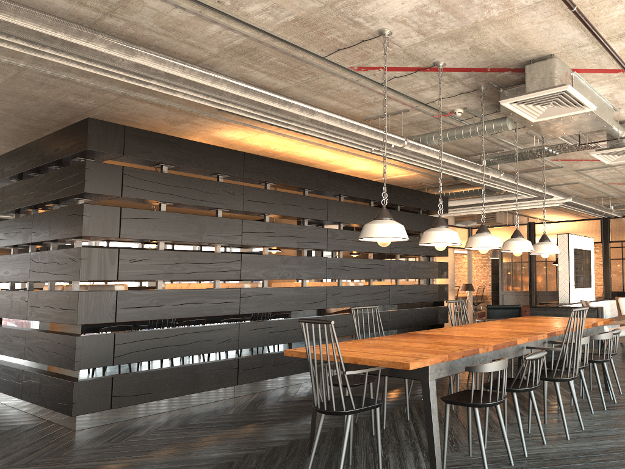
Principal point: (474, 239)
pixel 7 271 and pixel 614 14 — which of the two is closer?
pixel 614 14

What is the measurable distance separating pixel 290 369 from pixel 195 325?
1.30 m

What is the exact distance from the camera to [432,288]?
337 inches

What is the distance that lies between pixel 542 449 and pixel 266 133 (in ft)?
16.1

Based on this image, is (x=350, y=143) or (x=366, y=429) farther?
(x=350, y=143)

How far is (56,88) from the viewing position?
4787 mm

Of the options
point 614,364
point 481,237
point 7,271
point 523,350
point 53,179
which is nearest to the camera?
point 523,350

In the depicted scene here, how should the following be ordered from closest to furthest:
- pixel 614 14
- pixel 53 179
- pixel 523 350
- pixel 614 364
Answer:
pixel 614 14 → pixel 523 350 → pixel 53 179 → pixel 614 364

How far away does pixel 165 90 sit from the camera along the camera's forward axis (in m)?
3.88

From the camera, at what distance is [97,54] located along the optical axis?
3.24m

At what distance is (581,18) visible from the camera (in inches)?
115

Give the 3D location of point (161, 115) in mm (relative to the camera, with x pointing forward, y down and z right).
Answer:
(5582, -1362, -3436)

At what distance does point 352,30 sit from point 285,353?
238 centimetres

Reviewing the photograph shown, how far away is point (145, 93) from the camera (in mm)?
4915

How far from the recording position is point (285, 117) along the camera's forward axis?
14.6 ft

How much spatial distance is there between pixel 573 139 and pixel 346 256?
563 centimetres

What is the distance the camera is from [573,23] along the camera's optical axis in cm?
366

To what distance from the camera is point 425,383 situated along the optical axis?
316 centimetres

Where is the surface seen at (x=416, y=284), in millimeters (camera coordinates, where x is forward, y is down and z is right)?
(8213, 732, -919)

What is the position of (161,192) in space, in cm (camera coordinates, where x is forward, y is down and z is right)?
(501, -47, -308)

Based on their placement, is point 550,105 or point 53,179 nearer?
point 550,105

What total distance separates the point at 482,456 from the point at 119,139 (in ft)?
14.2

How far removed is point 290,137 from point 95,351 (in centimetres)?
316
